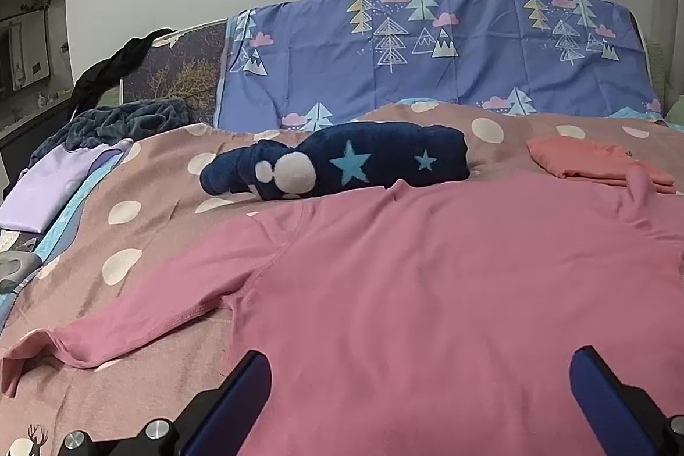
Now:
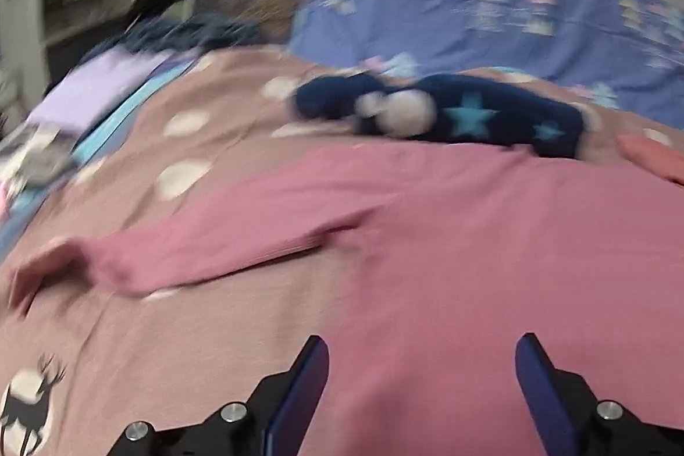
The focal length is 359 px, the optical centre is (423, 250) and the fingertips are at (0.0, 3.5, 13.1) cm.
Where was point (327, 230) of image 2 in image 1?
[216, 296]
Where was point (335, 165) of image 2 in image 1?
[234, 235]
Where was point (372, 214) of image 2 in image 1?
[251, 277]
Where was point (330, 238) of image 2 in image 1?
[221, 302]
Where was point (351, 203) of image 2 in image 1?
[233, 271]
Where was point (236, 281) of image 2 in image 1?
[156, 347]
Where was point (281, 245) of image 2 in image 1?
[184, 314]
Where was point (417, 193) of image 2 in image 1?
[293, 250]
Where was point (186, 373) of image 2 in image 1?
[124, 420]
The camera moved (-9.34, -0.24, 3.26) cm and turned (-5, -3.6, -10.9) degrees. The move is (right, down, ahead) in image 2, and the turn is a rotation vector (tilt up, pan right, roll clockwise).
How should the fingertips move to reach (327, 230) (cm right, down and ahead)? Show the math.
Same point in image 1: (216, 296)
Lens distortion: too large to triangulate
Depth ≈ 24.2 cm
Right of the camera = (x − centre x) × depth ÷ focal length = (327 − 423) × 24.2 ÷ 359 = -6.5 cm
Down from the camera = (y − centre y) × depth ÷ focal length = (230 − 250) × 24.2 ÷ 359 = -1.3 cm
From the fingertips = (right, down, depth) − fingertips = (-6.5, -1.3, 24.2) − (0.0, 3.5, 13.1) = (-6.5, -4.8, 11.1) cm
Between the fingers? no
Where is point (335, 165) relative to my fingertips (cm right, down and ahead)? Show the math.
Same point in image 1: (234, 235)
Lens distortion: too large to triangulate
Depth ≈ 33.1 cm
Right of the camera ≈ -8.4 cm
Down from the camera ≈ -8.1 cm
From the fingertips = (right, down, depth) − fingertips = (-8.4, -8.1, 33.1) − (0.0, 3.5, 13.1) = (-8.4, -11.6, 20.0) cm
Between the fingers? no
